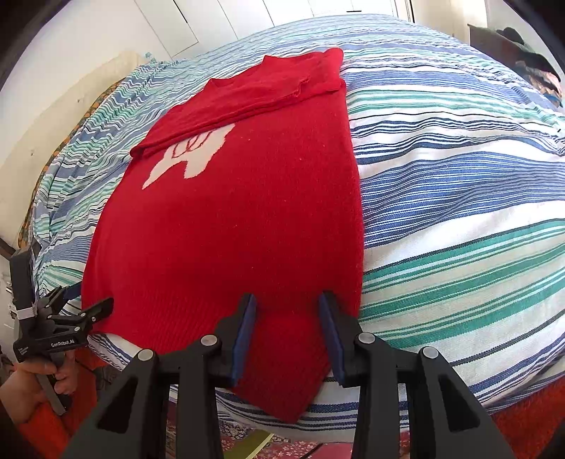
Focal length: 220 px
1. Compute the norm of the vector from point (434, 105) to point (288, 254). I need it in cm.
About 20.9 cm.
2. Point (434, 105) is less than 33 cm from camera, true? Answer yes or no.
Yes.
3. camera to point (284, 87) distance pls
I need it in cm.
About 22.1 cm.
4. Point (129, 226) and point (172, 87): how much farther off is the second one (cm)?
About 46.4 cm.
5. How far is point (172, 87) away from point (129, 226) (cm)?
About 85.3 cm.
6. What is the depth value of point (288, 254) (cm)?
About 11.9 cm.
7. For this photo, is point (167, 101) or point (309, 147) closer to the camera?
Point (309, 147).
